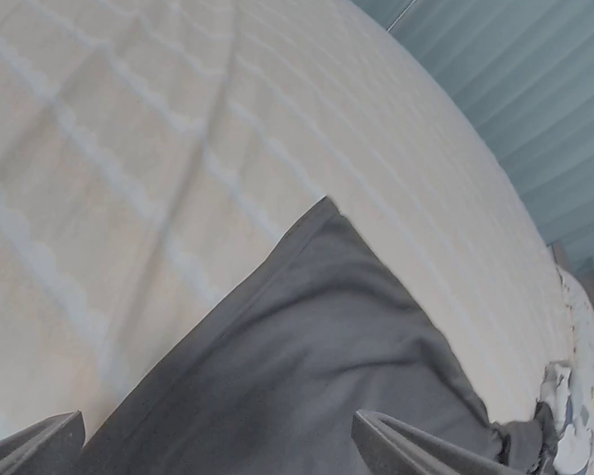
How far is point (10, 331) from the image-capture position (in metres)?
0.097

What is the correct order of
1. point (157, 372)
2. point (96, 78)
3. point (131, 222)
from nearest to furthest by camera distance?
point (157, 372), point (131, 222), point (96, 78)

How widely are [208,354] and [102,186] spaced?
0.127m

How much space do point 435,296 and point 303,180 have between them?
206mm

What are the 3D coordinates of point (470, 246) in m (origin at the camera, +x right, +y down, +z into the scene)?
(0.289, 0.009, 0.473)

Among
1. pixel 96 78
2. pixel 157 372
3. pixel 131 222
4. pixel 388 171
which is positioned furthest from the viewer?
pixel 388 171

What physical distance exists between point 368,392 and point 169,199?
208 mm

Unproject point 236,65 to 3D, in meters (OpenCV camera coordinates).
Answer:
(-0.058, -0.195, 0.305)

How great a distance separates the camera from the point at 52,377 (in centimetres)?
10.1

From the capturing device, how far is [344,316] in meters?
0.230

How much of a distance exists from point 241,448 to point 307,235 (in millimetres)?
165

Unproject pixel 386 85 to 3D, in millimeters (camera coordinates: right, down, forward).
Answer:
(192, -306, 581)

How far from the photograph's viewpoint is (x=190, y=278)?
17.1 centimetres

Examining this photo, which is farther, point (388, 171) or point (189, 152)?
point (388, 171)

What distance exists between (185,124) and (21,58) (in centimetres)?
16.2

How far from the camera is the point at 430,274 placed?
349 mm

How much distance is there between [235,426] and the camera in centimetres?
14.6

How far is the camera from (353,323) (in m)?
0.233

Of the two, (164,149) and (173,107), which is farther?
(173,107)

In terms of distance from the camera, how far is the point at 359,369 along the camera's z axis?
0.218 meters

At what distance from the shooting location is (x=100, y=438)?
101 mm

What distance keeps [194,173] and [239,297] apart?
9.7 centimetres

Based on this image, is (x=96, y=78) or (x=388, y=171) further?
(x=388, y=171)
